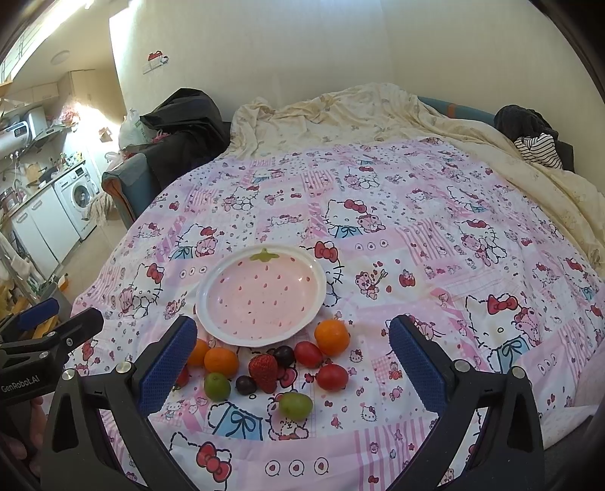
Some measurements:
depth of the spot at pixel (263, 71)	1.242 m
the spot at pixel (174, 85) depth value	1.180 m
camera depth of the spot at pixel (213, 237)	0.463 m
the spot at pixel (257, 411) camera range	0.203 m
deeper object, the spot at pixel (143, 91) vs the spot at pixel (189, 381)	the spot at pixel (143, 91)
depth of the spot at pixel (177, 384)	0.232 m
